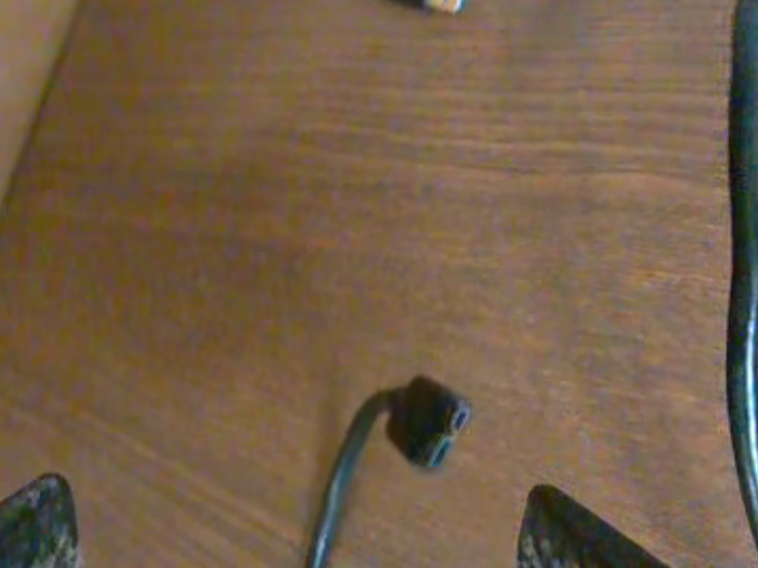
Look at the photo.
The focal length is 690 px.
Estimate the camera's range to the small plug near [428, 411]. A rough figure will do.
approx. 20 cm
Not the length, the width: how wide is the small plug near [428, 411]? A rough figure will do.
approx. 2 cm
